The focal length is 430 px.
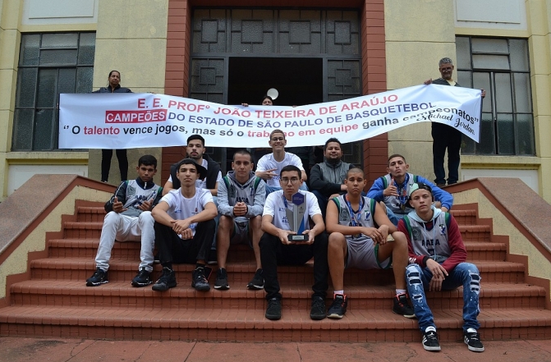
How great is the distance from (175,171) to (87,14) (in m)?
5.11

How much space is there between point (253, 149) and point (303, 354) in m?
4.11

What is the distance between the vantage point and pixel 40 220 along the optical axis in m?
5.14

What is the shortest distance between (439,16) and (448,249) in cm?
543

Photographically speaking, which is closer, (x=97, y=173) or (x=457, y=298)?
(x=457, y=298)

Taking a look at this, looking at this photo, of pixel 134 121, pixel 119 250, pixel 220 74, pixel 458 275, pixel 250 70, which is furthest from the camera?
pixel 250 70

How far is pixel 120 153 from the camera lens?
703 cm

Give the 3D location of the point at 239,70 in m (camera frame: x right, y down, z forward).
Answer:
(-1.00, -3.08, 11.79)

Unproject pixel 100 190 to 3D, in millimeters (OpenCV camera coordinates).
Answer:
(-2755, 142, 6685)

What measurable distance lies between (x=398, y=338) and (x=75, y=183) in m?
4.76

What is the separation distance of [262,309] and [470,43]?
7238 millimetres

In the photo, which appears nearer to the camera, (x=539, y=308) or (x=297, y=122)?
(x=539, y=308)

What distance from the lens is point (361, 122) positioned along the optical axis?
676 centimetres

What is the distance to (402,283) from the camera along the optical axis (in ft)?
13.6

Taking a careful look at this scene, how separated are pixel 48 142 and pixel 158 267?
5.26m

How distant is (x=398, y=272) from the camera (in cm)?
414

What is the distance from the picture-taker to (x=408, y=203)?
4.99m

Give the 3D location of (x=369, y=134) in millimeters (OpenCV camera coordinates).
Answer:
(1487, -737, 6695)

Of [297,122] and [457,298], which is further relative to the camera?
[297,122]

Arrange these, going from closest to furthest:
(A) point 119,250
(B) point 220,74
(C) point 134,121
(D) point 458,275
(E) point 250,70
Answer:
(D) point 458,275, (A) point 119,250, (C) point 134,121, (B) point 220,74, (E) point 250,70

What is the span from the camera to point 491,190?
5617 mm

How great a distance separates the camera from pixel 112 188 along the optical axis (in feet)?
23.1

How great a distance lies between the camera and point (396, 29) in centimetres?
791
